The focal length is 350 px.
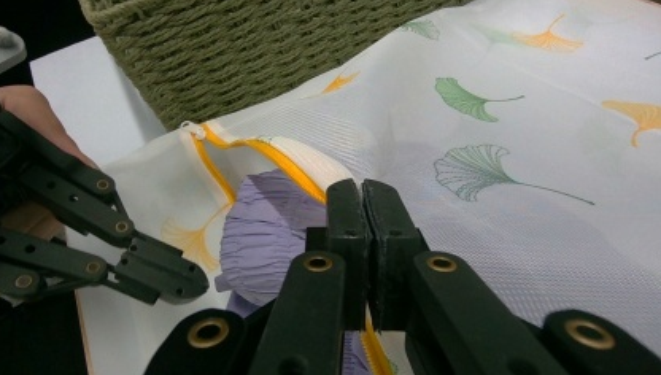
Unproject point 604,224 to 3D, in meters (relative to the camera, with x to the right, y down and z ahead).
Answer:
(0.165, 0.022, 0.207)

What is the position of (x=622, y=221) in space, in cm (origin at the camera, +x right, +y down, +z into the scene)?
(17.5, 2.1, 20.7)

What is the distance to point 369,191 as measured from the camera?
10.2cm

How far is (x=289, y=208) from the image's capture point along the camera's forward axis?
0.508ft

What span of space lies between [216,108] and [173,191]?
0.245ft

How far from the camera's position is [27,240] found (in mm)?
134

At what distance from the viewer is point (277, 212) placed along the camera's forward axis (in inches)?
6.13

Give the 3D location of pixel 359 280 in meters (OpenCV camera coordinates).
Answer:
(0.007, 0.022, 0.080)

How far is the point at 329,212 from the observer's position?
0.089 m

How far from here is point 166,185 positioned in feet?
0.877

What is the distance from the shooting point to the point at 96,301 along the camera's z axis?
0.737 ft

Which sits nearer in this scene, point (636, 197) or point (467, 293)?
point (467, 293)

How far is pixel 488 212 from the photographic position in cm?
22.2

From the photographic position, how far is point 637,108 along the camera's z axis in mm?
251

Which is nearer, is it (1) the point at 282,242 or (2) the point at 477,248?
(1) the point at 282,242

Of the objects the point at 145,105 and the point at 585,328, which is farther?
the point at 145,105

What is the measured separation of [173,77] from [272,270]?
0.183 meters

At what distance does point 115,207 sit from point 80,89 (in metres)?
0.291

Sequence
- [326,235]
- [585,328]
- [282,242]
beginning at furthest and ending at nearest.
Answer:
[282,242], [326,235], [585,328]

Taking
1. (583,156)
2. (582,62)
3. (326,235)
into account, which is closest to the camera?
(326,235)

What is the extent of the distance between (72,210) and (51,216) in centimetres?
3.1

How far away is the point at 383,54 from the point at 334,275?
0.886 ft

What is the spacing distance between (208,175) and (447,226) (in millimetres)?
174
